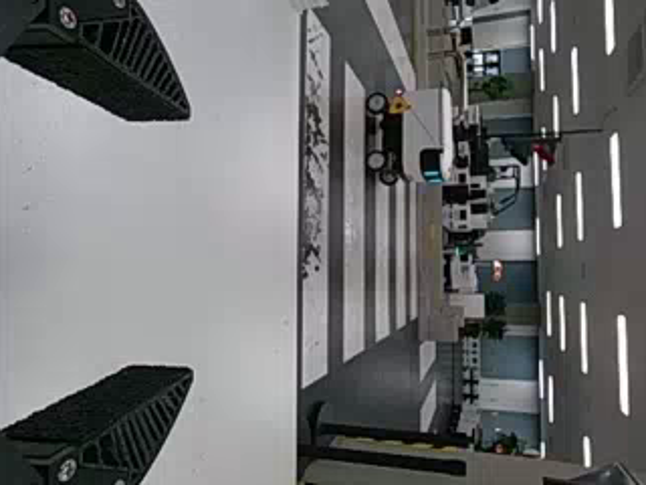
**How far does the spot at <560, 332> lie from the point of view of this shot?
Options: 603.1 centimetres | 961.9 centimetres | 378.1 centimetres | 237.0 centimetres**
961.9 centimetres

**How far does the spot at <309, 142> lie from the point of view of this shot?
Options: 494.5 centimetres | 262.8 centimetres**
262.8 centimetres

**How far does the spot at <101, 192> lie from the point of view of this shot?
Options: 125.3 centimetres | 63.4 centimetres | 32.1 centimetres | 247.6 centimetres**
32.1 centimetres

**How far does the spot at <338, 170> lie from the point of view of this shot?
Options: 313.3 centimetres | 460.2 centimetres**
313.3 centimetres

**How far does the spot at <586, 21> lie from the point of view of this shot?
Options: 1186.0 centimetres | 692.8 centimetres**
692.8 centimetres

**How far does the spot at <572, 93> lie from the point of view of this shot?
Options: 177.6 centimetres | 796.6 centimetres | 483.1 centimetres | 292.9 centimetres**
796.6 centimetres

